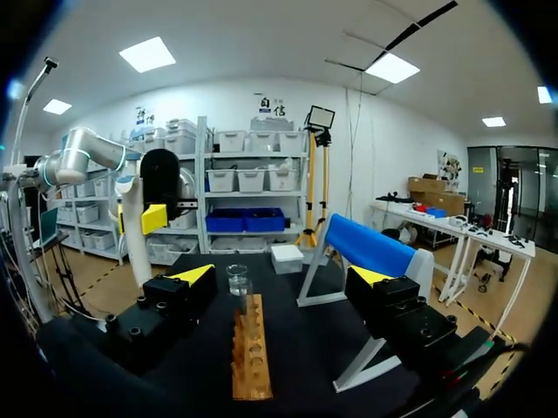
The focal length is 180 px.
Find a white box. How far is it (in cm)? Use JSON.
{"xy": [288, 257], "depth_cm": 65.1}
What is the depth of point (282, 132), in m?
1.884
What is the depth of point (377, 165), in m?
2.696
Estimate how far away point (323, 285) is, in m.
0.562
